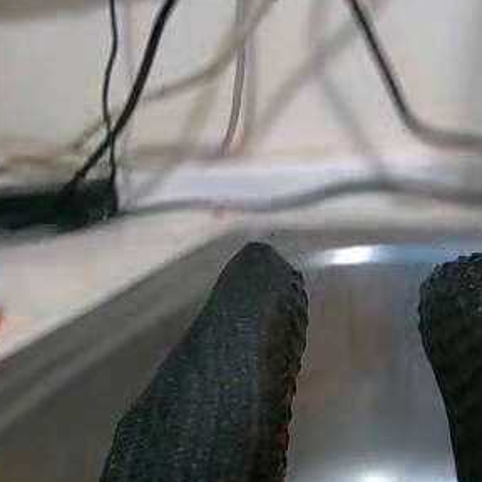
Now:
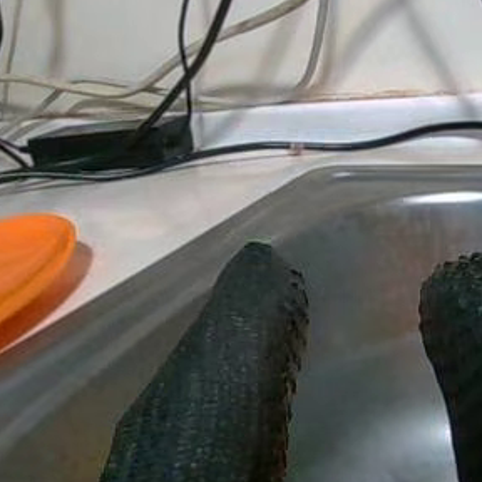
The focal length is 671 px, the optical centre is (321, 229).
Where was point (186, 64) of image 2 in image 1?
[109, 125]
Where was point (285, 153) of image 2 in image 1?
[208, 212]
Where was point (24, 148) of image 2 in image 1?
out of view
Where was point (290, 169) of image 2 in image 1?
[212, 228]
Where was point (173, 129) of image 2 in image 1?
[97, 188]
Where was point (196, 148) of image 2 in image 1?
[121, 206]
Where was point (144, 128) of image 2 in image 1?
[69, 187]
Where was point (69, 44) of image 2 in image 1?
out of view
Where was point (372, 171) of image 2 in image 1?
[285, 230]
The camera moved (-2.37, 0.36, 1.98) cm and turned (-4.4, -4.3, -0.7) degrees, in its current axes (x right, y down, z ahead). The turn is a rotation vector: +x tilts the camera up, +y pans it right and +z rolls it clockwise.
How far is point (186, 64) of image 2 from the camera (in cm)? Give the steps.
In image 1: (109, 125)
Lens distortion: small
With the camera's turn undone = (109, 125) rotated by (4.4, 4.3, 0.7) degrees = (162, 72)
Shift in x = 162 − 186 = -24 px
Pixels from centre = 162 − 321 = -159 px
Depth = (focal length × move right − pixels from centre × move ahead) ÷ shift = (671 × (-2.37) − (-159) × 1.98) ÷ (-24) = (-1590.27 − (-314.82)) ÷ (-24) = -1275.45 ÷ (-24) = 53.1 cm
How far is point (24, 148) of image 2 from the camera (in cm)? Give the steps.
In image 1: out of view, so can't triangulate
Depth ≈ 62.6 cm
